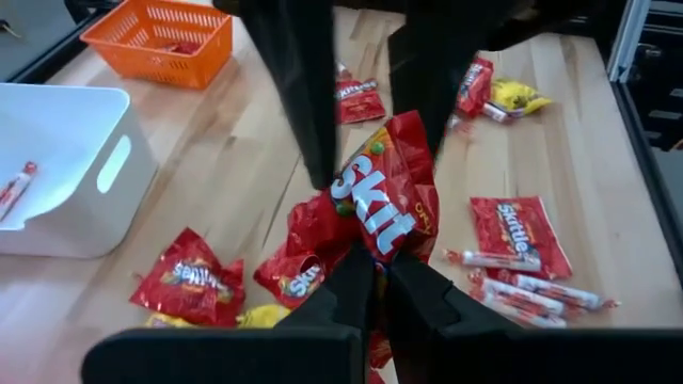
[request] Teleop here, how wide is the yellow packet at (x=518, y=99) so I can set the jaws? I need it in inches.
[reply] About 2.3 inches, judging by the image.
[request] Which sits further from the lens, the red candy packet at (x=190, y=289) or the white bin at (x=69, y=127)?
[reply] Probably the white bin.
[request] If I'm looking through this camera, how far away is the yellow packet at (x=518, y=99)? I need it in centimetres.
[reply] Close to 41.2 centimetres.
